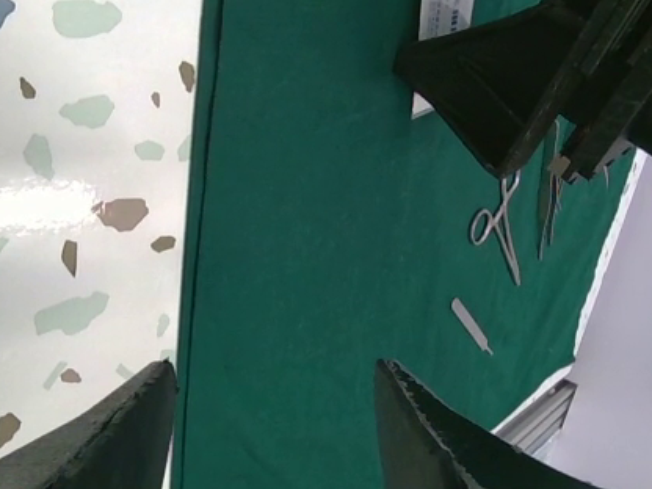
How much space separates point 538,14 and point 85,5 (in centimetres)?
15.8

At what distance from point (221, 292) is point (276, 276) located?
0.106 ft

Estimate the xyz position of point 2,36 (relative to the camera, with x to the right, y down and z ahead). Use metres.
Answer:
(-0.083, -0.053, 0.155)

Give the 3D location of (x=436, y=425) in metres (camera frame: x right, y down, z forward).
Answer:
(0.018, 0.030, 0.100)

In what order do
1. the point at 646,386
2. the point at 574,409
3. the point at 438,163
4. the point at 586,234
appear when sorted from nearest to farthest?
the point at 438,163
the point at 586,234
the point at 646,386
the point at 574,409

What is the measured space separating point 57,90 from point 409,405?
0.131 m

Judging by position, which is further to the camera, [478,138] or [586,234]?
[586,234]

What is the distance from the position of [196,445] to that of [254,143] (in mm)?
136

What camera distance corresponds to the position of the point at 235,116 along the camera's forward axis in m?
0.223

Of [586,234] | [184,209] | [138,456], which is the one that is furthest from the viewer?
[586,234]

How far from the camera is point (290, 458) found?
0.334 metres

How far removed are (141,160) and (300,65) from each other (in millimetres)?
76

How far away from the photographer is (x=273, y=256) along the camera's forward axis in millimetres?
266

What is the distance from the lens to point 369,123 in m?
0.286

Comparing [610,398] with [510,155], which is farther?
[610,398]

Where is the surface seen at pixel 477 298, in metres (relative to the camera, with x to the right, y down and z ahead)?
(0.114, 0.041, 0.466)

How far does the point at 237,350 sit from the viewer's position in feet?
0.880

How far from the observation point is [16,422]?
0.638 ft

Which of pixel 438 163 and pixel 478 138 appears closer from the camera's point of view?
pixel 478 138

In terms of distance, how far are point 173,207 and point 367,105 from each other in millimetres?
110

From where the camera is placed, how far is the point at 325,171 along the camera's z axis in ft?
0.897

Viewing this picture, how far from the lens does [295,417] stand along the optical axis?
12.75 inches

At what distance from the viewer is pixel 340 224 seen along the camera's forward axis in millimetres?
296
